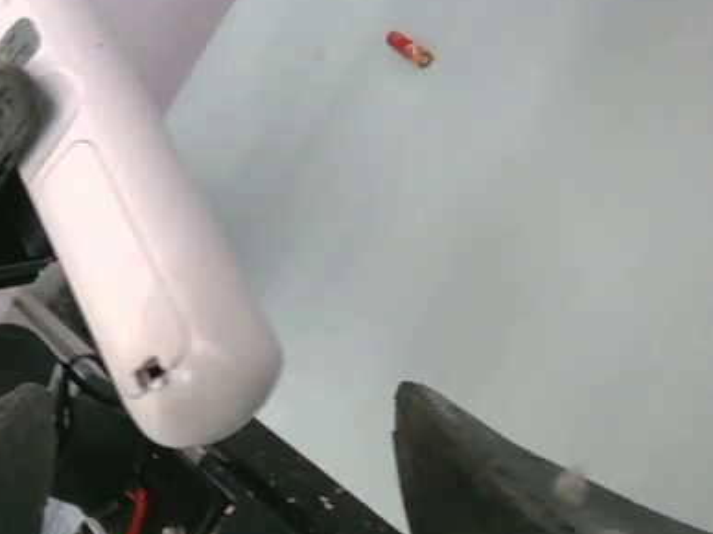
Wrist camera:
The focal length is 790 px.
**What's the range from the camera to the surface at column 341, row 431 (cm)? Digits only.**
41.2

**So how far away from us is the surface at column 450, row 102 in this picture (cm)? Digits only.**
47.9

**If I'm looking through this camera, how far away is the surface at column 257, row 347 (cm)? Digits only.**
17.2

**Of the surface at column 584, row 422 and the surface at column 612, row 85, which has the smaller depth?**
surface at column 584, row 422

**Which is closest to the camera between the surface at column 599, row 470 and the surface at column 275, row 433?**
surface at column 599, row 470

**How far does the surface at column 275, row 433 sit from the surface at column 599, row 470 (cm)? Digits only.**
18.5

